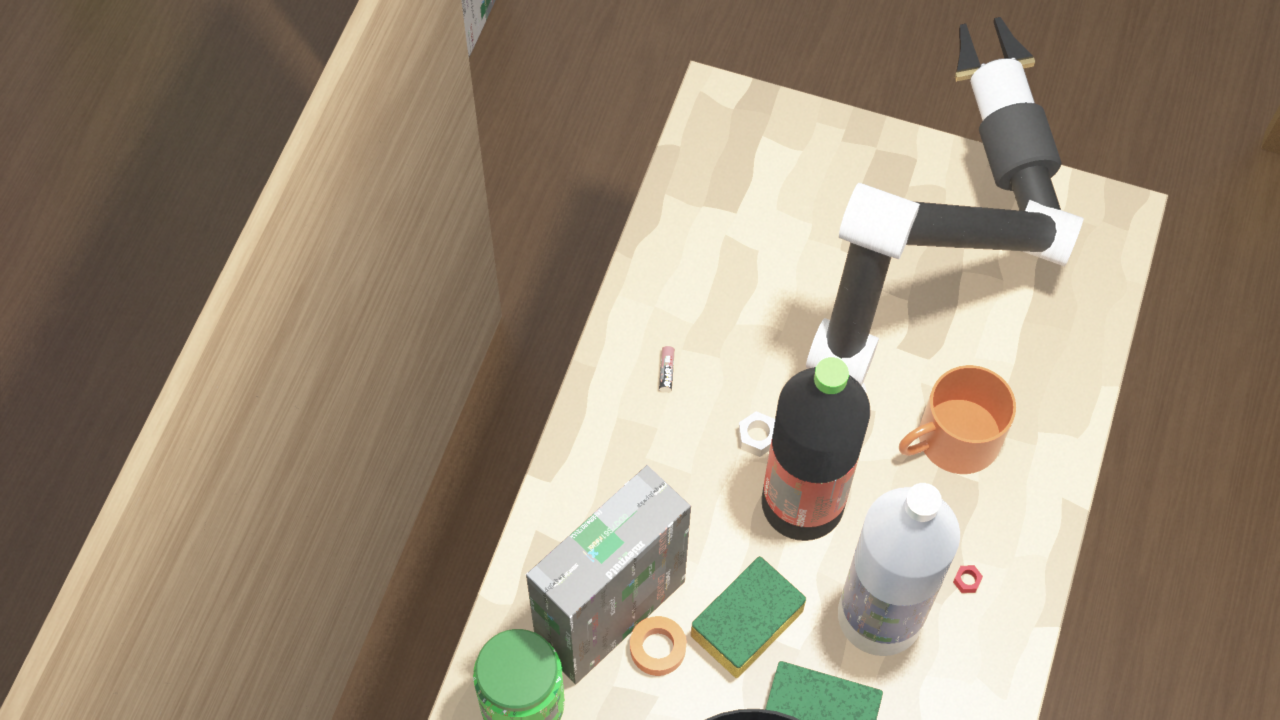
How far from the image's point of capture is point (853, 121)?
7.114 feet

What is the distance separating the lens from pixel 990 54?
128.08 inches

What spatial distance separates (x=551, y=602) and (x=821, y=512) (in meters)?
0.324

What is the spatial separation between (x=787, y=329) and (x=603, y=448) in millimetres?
248

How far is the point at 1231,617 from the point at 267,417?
1540mm

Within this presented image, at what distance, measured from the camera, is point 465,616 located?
2.785 metres

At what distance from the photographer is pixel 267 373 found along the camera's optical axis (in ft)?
6.536

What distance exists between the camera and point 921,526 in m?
1.635

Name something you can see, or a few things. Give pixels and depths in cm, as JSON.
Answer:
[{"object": "sponge", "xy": [748, 616], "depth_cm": 185.4}, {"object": "nut", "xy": [973, 573], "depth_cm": 190.9}]

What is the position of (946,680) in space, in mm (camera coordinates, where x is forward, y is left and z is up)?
(1867, -309, -323)

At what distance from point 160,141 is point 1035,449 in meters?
1.776

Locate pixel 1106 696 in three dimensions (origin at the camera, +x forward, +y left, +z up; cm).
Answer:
(273.6, -68.9, -49.7)

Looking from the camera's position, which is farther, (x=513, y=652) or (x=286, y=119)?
(x=286, y=119)

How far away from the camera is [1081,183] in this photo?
2.132m

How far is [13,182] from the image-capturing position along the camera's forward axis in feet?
10.246

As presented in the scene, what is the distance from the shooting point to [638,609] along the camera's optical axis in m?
1.843

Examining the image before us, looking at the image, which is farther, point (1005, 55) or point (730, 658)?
point (1005, 55)
